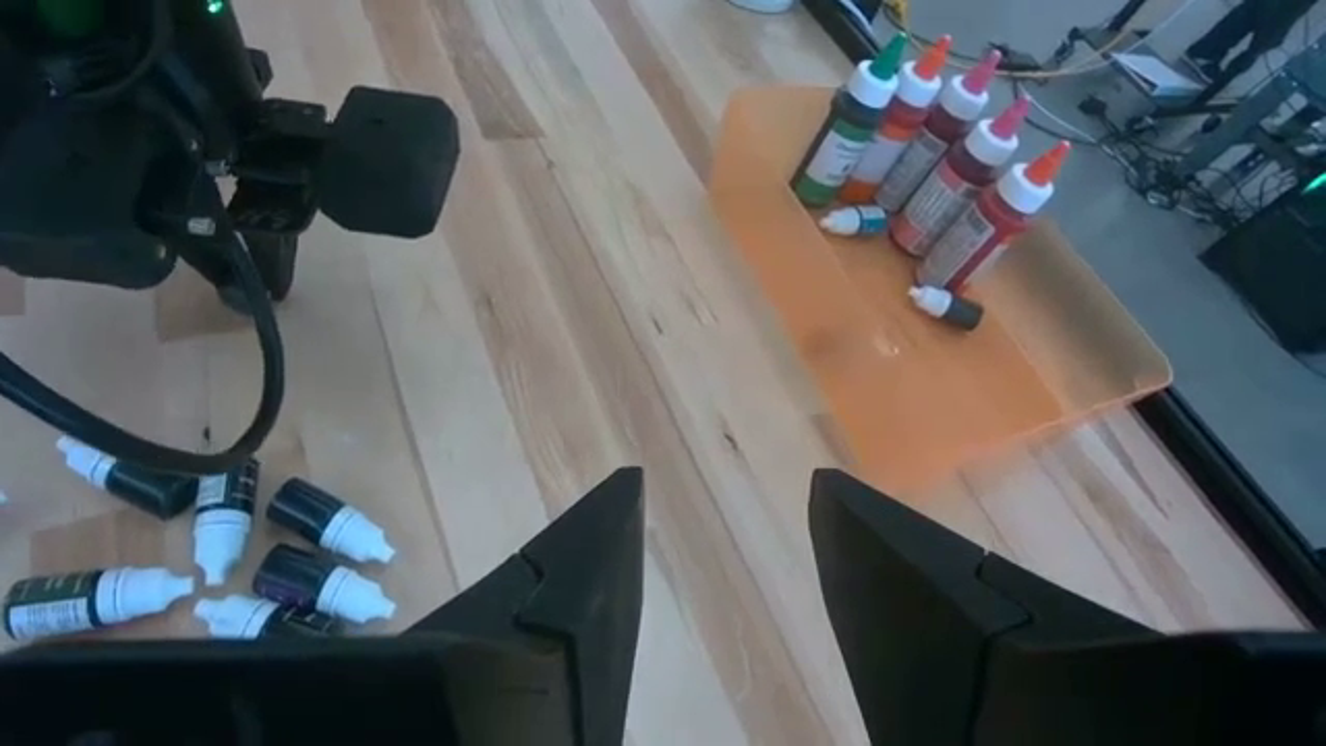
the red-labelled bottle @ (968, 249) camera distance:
16.4 in
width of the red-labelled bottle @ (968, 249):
1.2 in
